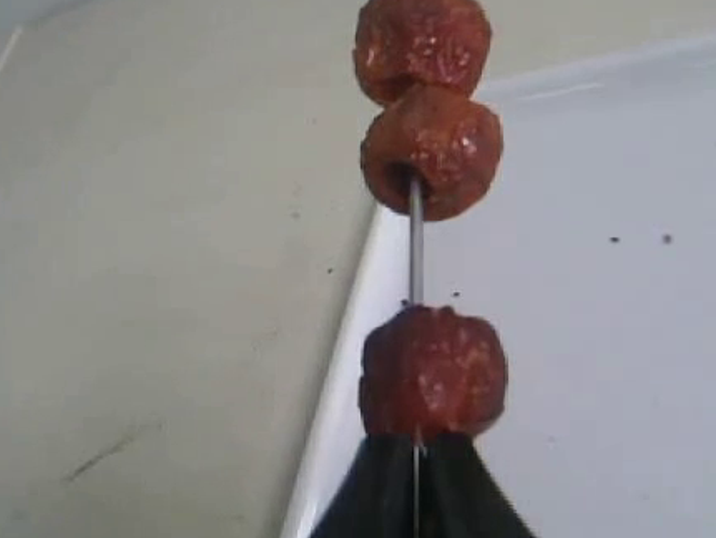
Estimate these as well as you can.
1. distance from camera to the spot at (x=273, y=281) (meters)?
around 0.369 meters
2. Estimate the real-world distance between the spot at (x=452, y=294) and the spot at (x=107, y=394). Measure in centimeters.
around 19.7 centimeters
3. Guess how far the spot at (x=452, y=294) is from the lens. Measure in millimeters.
around 298 millimeters
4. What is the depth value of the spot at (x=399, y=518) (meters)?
around 0.093 meters
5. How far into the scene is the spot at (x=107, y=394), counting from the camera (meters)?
around 0.407 meters
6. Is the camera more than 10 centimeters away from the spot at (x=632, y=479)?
yes
